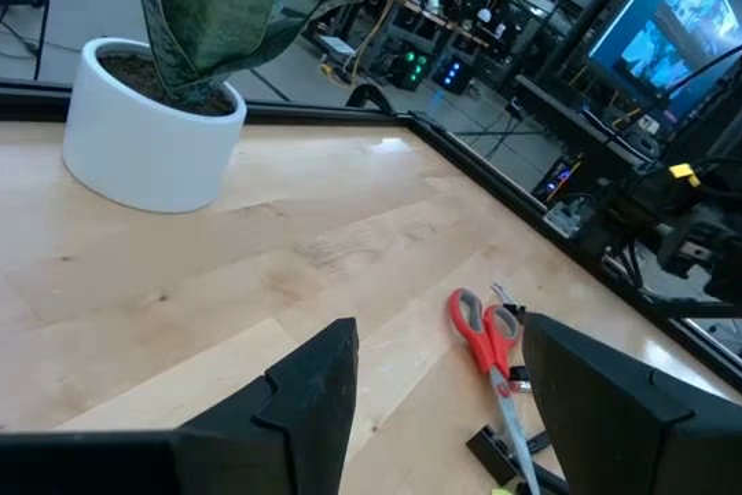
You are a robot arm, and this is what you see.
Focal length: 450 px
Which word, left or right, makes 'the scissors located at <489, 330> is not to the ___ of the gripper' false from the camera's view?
right
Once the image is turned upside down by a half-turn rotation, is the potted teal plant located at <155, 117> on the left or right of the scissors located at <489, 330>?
right
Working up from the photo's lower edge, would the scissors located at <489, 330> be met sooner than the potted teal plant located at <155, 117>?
yes
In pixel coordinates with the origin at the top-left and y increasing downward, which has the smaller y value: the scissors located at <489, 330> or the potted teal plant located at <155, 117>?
the potted teal plant
